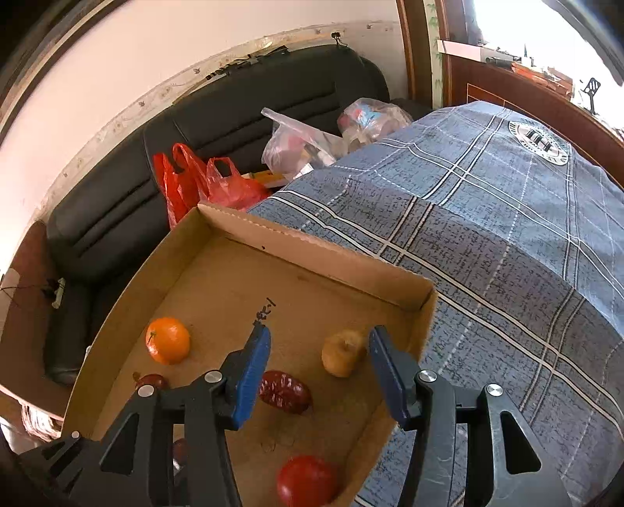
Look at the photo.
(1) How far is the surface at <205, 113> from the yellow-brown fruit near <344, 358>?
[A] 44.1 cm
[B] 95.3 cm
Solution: B
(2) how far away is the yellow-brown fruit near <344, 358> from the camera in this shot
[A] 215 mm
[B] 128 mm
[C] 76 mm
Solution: B
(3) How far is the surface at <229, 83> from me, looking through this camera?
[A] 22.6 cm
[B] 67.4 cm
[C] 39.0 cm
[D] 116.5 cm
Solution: B
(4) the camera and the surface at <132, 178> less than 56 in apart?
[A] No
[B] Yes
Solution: B
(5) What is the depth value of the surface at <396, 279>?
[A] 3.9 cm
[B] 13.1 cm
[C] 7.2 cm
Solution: B
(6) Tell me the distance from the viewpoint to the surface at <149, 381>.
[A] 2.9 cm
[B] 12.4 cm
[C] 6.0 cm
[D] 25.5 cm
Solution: B
